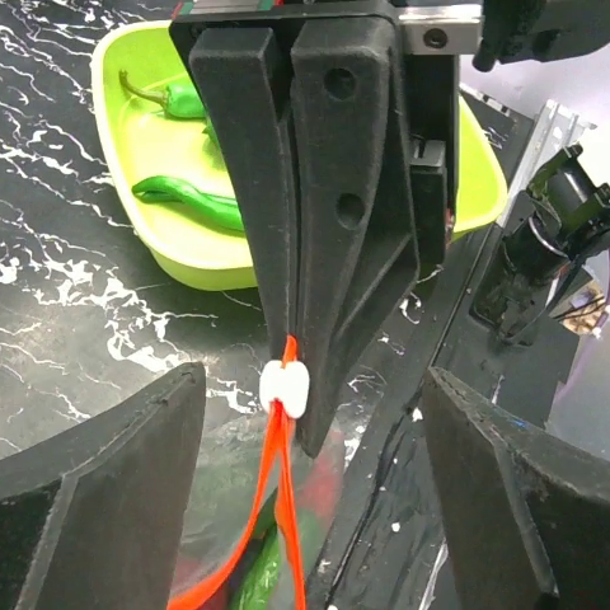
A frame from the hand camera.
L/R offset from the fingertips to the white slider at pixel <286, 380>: 0.7 cm left
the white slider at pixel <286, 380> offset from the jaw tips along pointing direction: 0.6 cm
